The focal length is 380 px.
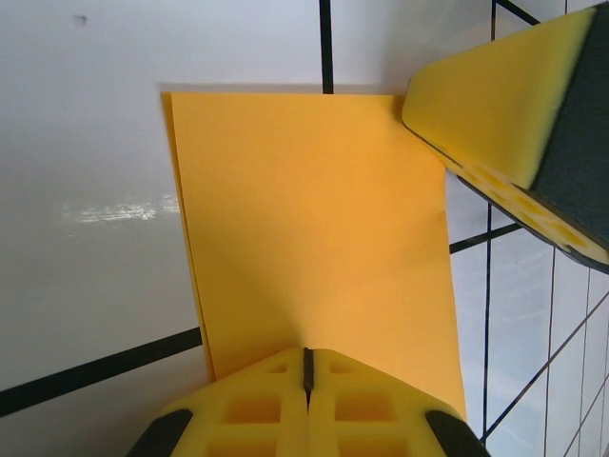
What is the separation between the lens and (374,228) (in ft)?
0.351

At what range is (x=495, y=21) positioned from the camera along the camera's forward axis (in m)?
0.155

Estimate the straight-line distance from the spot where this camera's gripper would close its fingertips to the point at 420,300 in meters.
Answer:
0.050

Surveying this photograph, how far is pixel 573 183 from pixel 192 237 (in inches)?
3.04

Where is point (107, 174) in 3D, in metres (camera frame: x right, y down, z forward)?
(-0.033, -0.009, 0.063)

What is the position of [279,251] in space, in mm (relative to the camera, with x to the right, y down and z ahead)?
(-5, 5, 87)

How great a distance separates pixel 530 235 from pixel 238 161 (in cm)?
18.7

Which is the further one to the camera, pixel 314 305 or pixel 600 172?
pixel 314 305

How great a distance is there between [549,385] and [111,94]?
304mm

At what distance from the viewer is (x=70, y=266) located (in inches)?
2.39

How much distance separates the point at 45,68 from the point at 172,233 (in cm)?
3.3

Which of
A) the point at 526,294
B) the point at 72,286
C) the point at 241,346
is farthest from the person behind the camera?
the point at 526,294

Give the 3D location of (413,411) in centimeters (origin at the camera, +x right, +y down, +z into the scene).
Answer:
(1.9, 3.0, 6.3)

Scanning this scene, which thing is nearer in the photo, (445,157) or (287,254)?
(287,254)

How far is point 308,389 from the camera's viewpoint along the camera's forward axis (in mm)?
70

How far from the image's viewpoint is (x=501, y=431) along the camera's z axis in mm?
200

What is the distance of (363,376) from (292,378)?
0.014 meters

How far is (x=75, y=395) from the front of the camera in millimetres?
63

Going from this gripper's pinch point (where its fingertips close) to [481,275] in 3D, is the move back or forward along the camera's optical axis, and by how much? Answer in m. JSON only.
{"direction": "forward", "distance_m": 0.072}

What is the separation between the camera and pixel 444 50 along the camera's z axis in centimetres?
13.1

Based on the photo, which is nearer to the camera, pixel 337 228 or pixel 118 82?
pixel 118 82

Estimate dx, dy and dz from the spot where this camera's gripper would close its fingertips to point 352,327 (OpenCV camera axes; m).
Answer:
(0.012, -0.007, 0.011)

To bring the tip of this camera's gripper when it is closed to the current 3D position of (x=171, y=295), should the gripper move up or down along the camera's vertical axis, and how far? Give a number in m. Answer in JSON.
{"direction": "up", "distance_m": 0.022}

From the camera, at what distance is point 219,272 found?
7.8cm

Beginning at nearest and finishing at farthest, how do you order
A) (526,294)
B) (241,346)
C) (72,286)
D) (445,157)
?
(72,286) < (241,346) < (445,157) < (526,294)

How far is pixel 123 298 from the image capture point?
0.066 m
